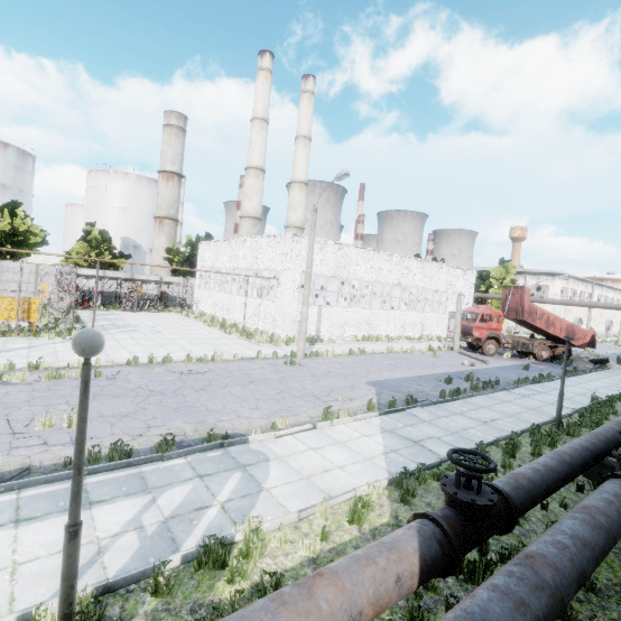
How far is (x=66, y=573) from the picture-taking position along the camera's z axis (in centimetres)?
390

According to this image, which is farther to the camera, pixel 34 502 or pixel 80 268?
pixel 80 268

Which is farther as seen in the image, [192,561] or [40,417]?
[40,417]

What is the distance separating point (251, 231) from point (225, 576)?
4231cm

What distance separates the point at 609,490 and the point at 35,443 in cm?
1131

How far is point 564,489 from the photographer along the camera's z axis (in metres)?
8.86

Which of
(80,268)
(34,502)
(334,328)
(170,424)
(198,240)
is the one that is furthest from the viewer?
(198,240)

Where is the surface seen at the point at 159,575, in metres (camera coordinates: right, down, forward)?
(-1.99, 3.48, 4.82)

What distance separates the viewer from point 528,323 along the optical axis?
30.0 m

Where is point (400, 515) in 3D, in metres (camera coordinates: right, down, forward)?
(1.71, 3.89, 7.08)

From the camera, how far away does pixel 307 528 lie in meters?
6.37

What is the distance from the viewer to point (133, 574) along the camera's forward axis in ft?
15.9

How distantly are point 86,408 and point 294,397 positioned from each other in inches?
397

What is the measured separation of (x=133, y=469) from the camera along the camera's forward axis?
755 cm

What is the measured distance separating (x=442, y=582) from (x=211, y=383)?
10.4 metres

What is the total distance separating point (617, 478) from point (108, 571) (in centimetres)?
853

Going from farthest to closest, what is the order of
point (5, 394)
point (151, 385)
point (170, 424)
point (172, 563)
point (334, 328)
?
point (334, 328)
point (151, 385)
point (5, 394)
point (170, 424)
point (172, 563)

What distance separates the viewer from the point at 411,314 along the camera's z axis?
117 ft

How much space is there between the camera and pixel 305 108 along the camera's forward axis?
4805 cm

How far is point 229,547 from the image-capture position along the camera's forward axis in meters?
5.71

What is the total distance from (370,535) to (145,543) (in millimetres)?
3677

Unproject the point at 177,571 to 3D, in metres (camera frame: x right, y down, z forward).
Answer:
(-1.88, 3.66, 5.15)

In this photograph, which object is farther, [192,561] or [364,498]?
[364,498]
